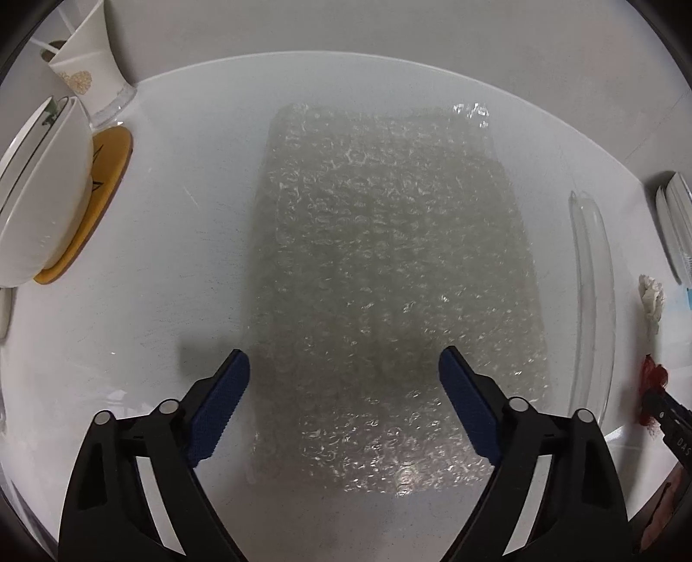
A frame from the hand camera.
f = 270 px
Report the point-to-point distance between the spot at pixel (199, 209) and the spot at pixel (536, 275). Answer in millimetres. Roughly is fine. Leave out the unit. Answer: 220
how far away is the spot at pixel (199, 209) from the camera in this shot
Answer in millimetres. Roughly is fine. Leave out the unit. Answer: 146
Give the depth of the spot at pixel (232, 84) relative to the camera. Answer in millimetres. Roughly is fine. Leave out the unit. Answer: 185
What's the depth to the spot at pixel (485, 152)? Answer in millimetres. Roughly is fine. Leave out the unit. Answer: 167
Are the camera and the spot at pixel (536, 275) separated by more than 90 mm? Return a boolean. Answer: True
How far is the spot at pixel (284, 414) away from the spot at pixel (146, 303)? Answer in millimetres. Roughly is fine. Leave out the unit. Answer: 105
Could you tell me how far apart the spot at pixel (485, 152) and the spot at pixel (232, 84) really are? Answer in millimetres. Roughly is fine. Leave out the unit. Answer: 234
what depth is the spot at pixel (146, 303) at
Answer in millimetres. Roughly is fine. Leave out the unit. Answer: 129
